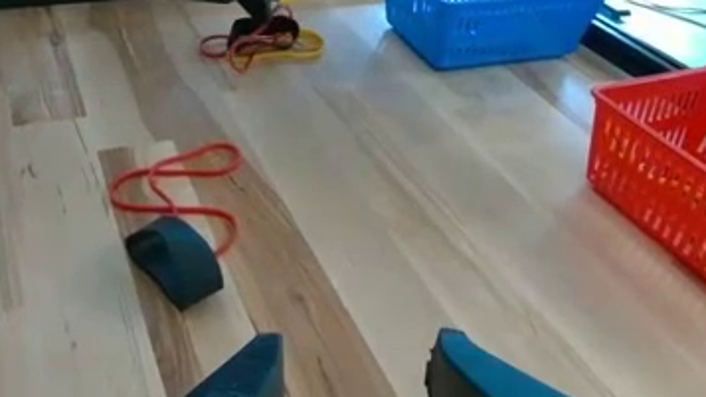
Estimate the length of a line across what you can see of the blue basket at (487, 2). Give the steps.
Actual span ≈ 16.0 cm
Edges: (386, 9), (599, 2)
Span in pixels = √((599 − 386)² + (9 − 2)²) = 213 px
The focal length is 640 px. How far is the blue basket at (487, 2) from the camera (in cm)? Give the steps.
Depth = focal length × actual span ÷ span in pixels = 640 × 16.0 ÷ 213 = 48.1 cm
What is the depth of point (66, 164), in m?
0.361
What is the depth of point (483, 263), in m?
0.325
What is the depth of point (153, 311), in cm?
28.5
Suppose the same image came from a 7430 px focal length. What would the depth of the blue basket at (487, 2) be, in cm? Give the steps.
Depth = focal length × actual span ÷ span in pixels = 7430 × 16.0 ÷ 213 = 558.1 cm
